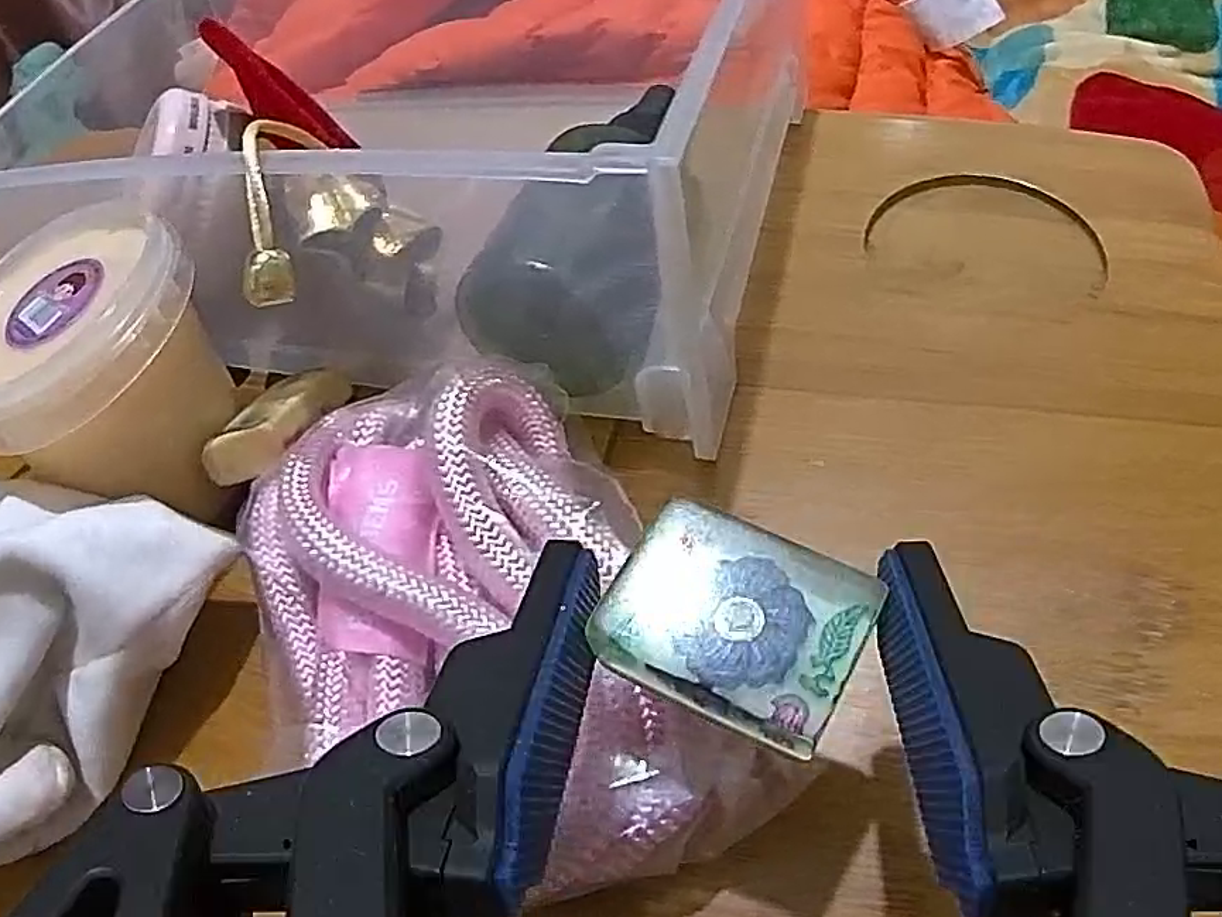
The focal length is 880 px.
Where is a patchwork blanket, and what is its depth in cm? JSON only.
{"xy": [1140, 12], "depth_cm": 60.6}
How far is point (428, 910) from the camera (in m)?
0.062
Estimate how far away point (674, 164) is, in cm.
13.6
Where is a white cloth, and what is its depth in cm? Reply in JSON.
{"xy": [3, 636], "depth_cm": 11.7}
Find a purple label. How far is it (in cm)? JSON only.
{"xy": [57, 298], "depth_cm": 15.2}
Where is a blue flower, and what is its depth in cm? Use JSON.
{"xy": [756, 623], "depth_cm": 10.9}
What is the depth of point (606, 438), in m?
0.195
